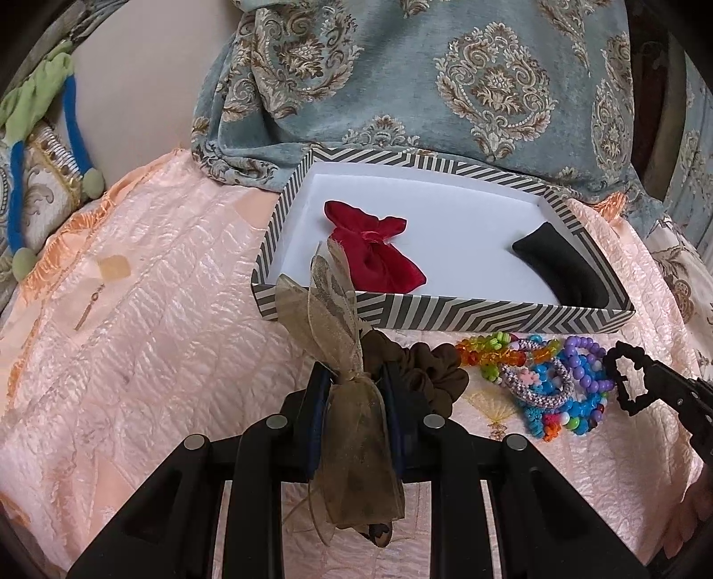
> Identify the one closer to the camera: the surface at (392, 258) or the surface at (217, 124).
the surface at (392, 258)
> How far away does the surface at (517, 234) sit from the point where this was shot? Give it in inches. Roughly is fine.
approximately 10 inches
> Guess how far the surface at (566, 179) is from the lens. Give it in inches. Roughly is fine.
approximately 14 inches
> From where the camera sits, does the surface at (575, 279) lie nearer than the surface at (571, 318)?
no
